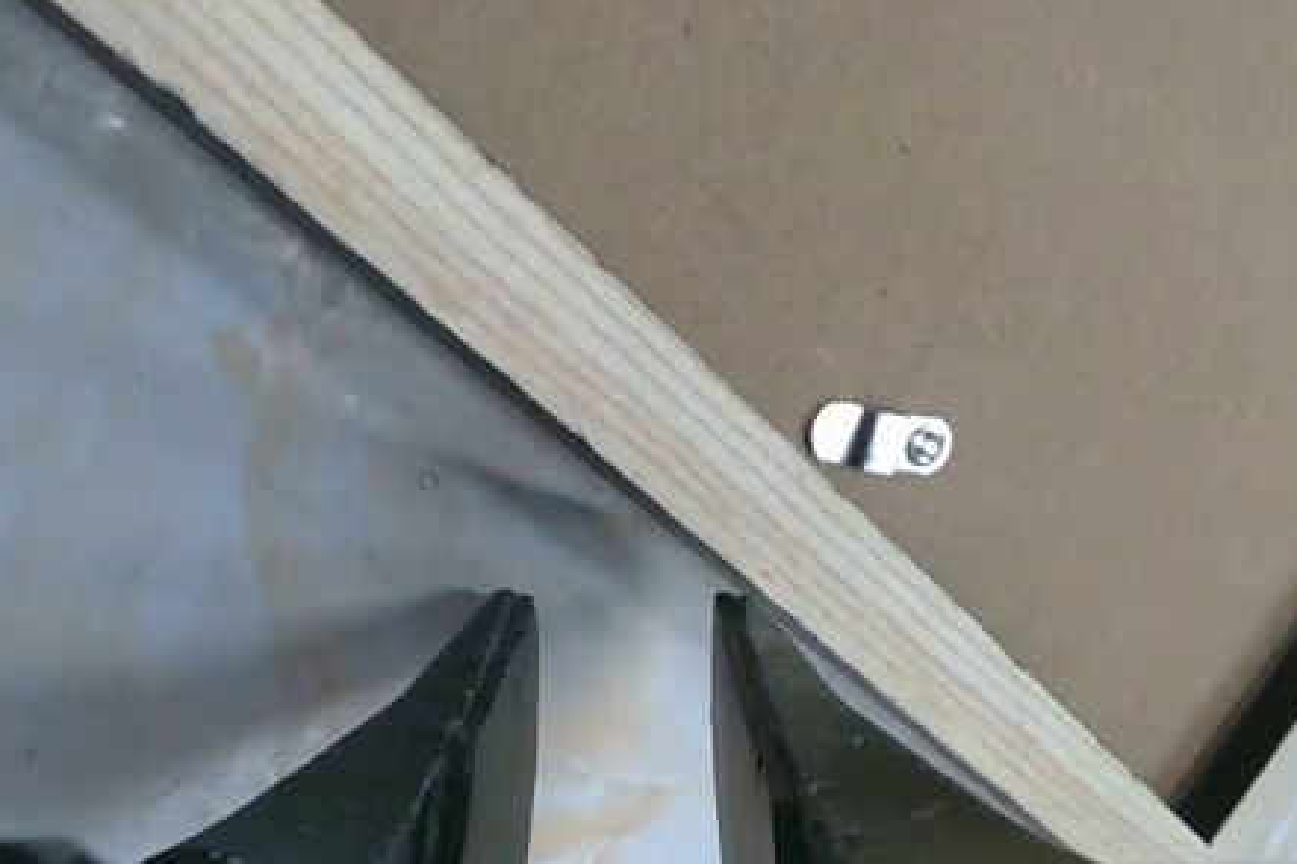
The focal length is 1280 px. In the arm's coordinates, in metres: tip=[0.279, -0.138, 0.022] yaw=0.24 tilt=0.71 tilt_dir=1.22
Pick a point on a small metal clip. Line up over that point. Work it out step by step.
Small metal clip: at (885, 443)
Where the gripper would land: (583, 595)
Gap right in the image ≈ 0.038 m
Gap up in the image ≈ 0.017 m
Image right, in the arm's axes = (cos(yaw), sin(yaw)) = (cos(0.24), sin(0.24)) = (0.971, 0.238)
Image up, in the arm's axes = (-sin(yaw), cos(yaw)) = (-0.238, 0.971)
Move = gap right × image right + gap up × image up = 0.038 × (0.971, 0.238) + 0.017 × (-0.238, 0.971) = (0.033, 0.026) m
New position = tip + move = (0.279, -0.138) + (0.033, 0.026) = (0.312, -0.112) m
Distance to move = √(0.033² + 0.026²) = 0.042 m
Lined up already (within 0.02 m)? 0.042 ≥ 0.02, so no
